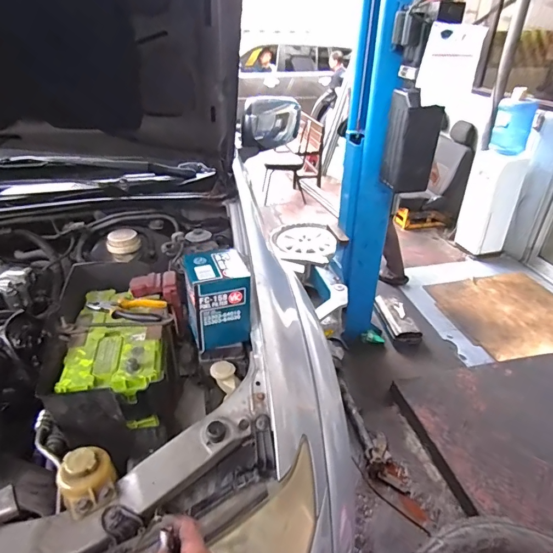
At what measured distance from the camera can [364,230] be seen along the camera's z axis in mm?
2156

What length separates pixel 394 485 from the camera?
175.2cm

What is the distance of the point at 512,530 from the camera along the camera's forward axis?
4.247 feet

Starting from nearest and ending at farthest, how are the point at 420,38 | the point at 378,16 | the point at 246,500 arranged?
the point at 246,500 < the point at 420,38 < the point at 378,16

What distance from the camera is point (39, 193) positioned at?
103.6 cm

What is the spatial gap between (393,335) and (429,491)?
92.4 centimetres

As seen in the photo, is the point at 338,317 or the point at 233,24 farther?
the point at 338,317

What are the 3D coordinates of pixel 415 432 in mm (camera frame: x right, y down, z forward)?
(684, 768, 1962)

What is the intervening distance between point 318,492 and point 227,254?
46.7 centimetres

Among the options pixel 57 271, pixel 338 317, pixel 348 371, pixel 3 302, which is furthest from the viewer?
pixel 348 371

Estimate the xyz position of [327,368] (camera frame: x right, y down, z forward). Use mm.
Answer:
(117, 212, 916)

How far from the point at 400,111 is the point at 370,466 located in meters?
1.555

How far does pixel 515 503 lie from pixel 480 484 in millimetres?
177

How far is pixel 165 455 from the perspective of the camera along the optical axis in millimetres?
614

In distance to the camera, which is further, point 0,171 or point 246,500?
point 0,171

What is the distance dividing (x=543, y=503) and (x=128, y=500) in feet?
5.999

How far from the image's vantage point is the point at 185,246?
3.227ft

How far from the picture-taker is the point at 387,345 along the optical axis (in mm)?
2449

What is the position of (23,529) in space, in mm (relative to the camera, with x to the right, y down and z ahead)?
(-338, 338, 532)

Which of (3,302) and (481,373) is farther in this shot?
(481,373)

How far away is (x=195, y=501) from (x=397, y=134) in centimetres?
161.3

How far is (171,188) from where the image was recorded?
1147 mm

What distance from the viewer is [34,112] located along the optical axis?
896 millimetres
